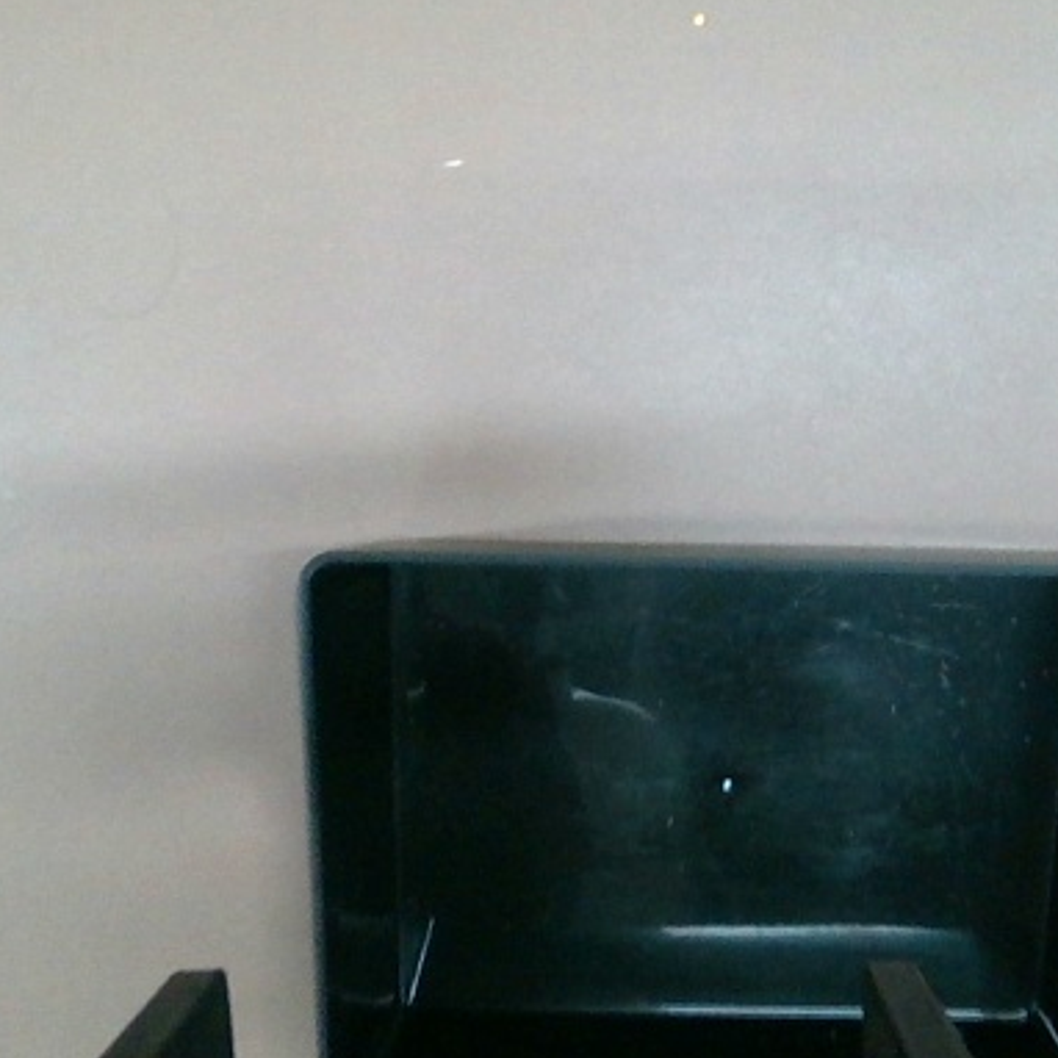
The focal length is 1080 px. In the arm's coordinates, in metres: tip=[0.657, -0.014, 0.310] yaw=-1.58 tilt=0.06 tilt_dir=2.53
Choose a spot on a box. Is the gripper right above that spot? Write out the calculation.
Box: at (641, 793)
Where the gripper would land: (610, 612)
Gap right in the image ≈ 0.012 m
Gap up in the image ≈ -0.084 m
Image right, in the arm's axes = (cos(yaw), sin(yaw)) = (cos(-1.58), sin(-1.58)) = (-0.009, -1.000)
Image up, in the arm's axes = (-sin(yaw), cos(yaw)) = (1.000, -0.009)
Move = gap right * image right + gap up * image up = 0.012 * (-0.009, -1.000) + (-0.084) * (1.000, -0.009) = (-0.084, -0.011) m
New position = tip + move = (0.657, -0.014) + (-0.084, -0.011) = (0.573, -0.025) m
Length of the move = sqrt((-0.084)^2 + (-0.011)^2) = 0.085 m
Lined up (within 0.02 m)? 0.085 >= 0.02, so no
